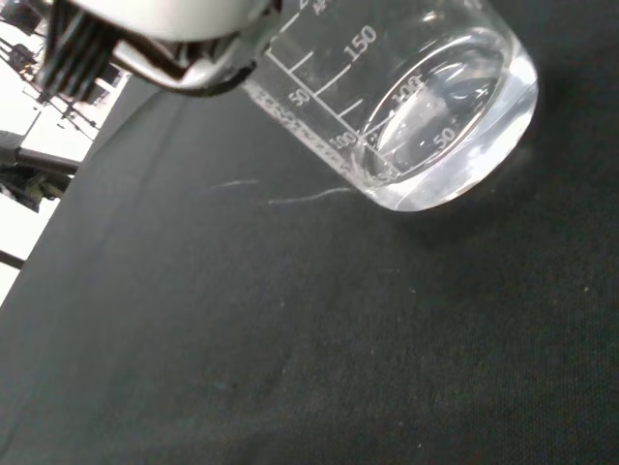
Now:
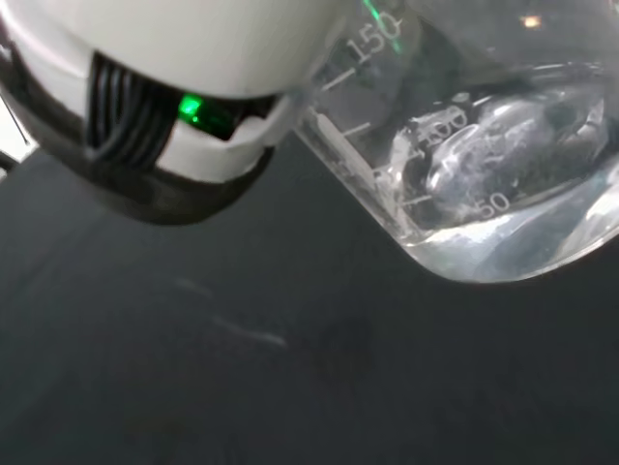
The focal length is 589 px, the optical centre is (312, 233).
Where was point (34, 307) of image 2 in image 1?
[103, 277]
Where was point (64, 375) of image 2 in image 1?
[134, 327]
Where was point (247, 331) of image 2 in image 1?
[299, 201]
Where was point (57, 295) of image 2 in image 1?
[120, 257]
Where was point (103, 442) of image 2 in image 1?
[176, 378]
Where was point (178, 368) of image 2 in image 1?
[236, 271]
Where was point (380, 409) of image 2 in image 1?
[482, 206]
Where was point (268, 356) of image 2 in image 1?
[327, 214]
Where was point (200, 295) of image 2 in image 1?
[246, 190]
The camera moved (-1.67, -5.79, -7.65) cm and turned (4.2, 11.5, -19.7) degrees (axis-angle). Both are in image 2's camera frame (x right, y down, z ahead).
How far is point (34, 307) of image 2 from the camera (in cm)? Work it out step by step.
In image 1: (103, 277)
Lens distortion: small
With the camera's turn undone = (103, 277) rotated by (-4.2, -11.5, 19.7) degrees = (-52, 224)
Parallax in x = -52 - 34 = -86 px
Pixels from centre = -52 - 312 = -364 px
Depth = (focal length * move right - pixels from centre * move ahead) / parallax = (589 * (-1.67) - (-364) * (-7.65)) / (-86) = (-983.63 - 2784.6) / (-86) = -3768.23 / (-86) = 43.8 cm
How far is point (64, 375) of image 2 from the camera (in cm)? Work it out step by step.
In image 1: (134, 327)
Lens distortion: small
With the camera's turn undone = (134, 327) rotated by (-4.2, -11.5, 19.7) degrees = (-38, 288)
Parallax in x = -38 - 64 = -102 px
Pixels from centre = -38 - 312 = -350 px
Depth = (focal length * move right - pixels from centre * move ahead) / parallax = (589 * (-1.67) - (-350) * (-7.65)) / (-102) = (-983.63 - 2677.5) / (-102) = -3661.13 / (-102) = 35.9 cm
